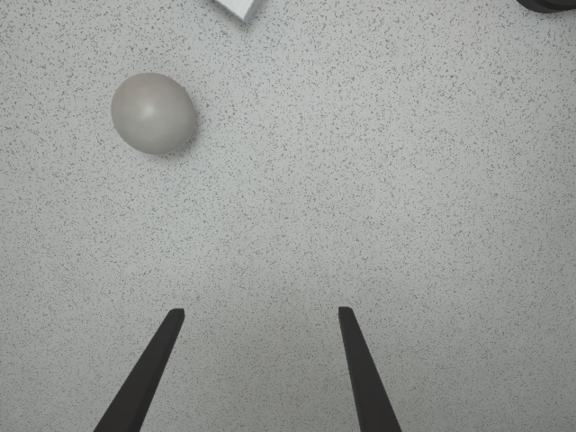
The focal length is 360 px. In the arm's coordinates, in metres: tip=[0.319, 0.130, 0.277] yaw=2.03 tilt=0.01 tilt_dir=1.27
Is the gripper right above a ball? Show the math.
Ball: pixel (153, 113)
Where the gripper would land: (277, 152)
Gap right in the image ≈ -0.087 m
Gap up in the image ≈ 0.044 m
Image right, in the arm's axes = (cos(yaw), sin(yaw)) = (cos(2.03), sin(2.03)) = (-0.443, 0.896)
Image up, in the arm's axes = (-sin(yaw), cos(yaw)) = (-0.896, -0.443)
Move = gap right × image right + gap up × image up = -0.087 × (-0.443, 0.896) + 0.044 × (-0.896, -0.443) = (-0.001, -0.097) m
Goal = tip + move = (0.319, 0.130) + (-0.001, -0.097) = (0.318, 0.033) m
Length of the move = √((-0.001)² + (-0.097)²) = 0.097 m
Lined up (within 0.02 m)? 0.097 ≥ 0.02, so no
